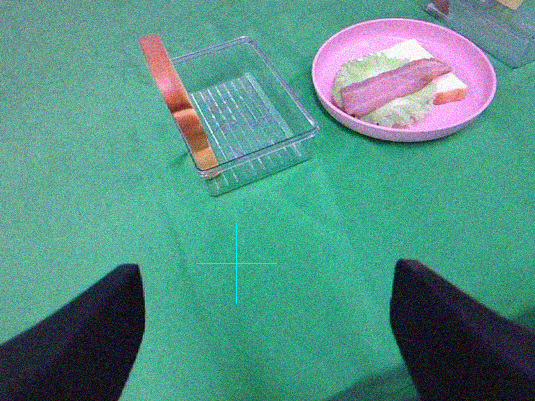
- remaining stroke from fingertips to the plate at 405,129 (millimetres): 359
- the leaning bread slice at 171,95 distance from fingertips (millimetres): 278
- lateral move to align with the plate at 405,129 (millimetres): 164 right
